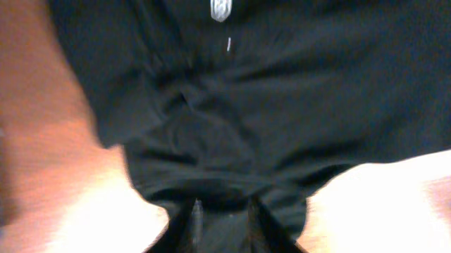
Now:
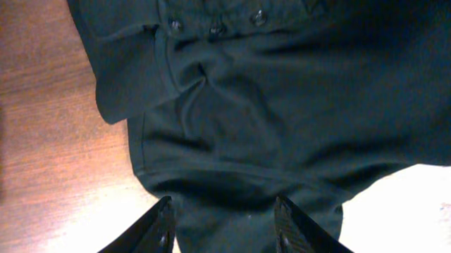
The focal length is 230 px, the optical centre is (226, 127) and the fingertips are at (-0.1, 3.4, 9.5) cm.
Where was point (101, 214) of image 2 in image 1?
[108, 220]
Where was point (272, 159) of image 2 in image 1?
[248, 166]
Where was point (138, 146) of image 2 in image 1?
[134, 164]
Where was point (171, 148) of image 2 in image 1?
[162, 164]
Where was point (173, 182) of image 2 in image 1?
[167, 191]
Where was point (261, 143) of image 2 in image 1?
[238, 153]
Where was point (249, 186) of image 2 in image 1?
[230, 190]
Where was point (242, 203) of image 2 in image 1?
[225, 204]
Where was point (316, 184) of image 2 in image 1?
[285, 184]
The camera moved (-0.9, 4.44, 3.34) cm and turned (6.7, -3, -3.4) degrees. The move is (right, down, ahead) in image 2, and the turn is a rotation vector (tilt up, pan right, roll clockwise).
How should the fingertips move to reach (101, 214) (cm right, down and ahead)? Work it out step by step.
In image 1: (108, 220)
Lens distortion: small
With the camera's turn undone = (108, 220) rotated by (-6.7, 3, 3.4) degrees = (111, 243)
Parallax in y = 243 - 214 = 29 px
Pixels from centre = 243 - 127 = 116 px
Depth = (focal length · move down - pixels from centre · move ahead) / parallax = (230 · 4.44 - 116 · 3.34) / 29 = (1021.2 - 387.44) / 29 = 633.76 / 29 = 21.9 cm
Right of the camera ≈ -12.0 cm
Down from the camera ≈ 8.4 cm
From the fingertips = (right, down, depth) - fingertips = (-12.0, 8.4, 21.9) - (-0.1, 3.4, 9.5) = (-11.9, 5.0, 12.4) cm
Between the fingers? no
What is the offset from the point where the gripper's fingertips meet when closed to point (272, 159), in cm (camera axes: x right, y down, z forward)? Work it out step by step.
In image 1: (248, 166)
Lens distortion: small
With the camera's turn undone = (248, 166) rotated by (-6.7, 3, 3.4) degrees = (258, 196)
Parallax in y = 196 - 159 = 37 px
Pixels from centre = 196 - 127 = 69 px
Depth = (focal length · move down - pixels from centre · move ahead) / parallax = (230 · 4.44 - 69 · 3.34) / 37 = (1021.2 - 230.46) / 37 = 790.74 / 37 = 21.4 cm
Right of the camera = (x - centre x) · depth / focal length = (272 - 226) · 21.4 / 230 = 4.3 cm
Down from the camera = (y - centre y) · depth / focal length = (159 - 127) · 21.4 / 230 = 3.0 cm
From the fingertips = (right, down, depth) - fingertips = (4.3, 3.0, 21.4) - (-0.1, 3.4, 9.5) = (4.4, -0.4, 11.9) cm
Between the fingers? no
